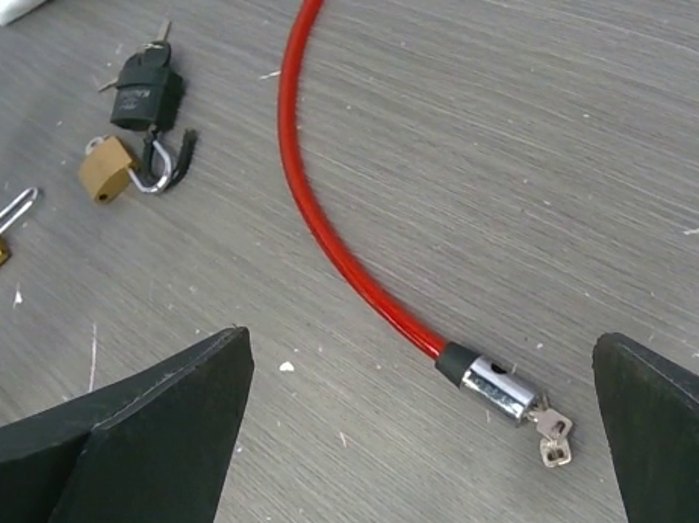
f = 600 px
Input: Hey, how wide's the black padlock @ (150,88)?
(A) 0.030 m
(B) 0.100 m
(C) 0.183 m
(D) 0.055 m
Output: (D) 0.055 m
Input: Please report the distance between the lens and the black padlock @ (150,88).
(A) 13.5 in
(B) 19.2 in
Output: (B) 19.2 in
